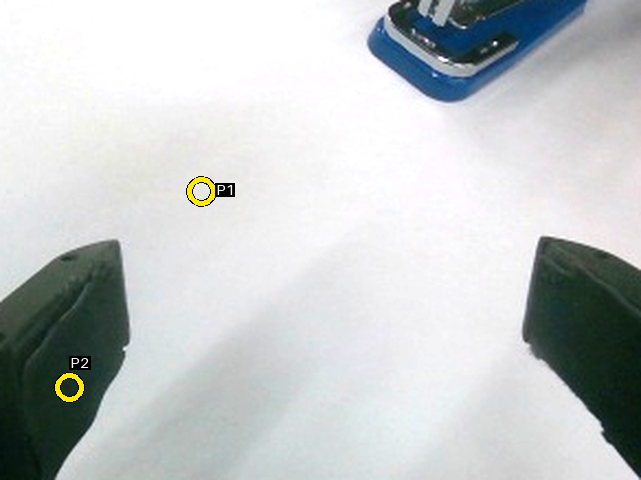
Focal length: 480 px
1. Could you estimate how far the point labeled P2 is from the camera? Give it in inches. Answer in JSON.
{"value_in": 2.7}
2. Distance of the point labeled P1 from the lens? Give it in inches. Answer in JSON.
{"value_in": 6.7}
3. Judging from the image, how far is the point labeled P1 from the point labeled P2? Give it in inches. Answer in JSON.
{"value_in": 4.3}
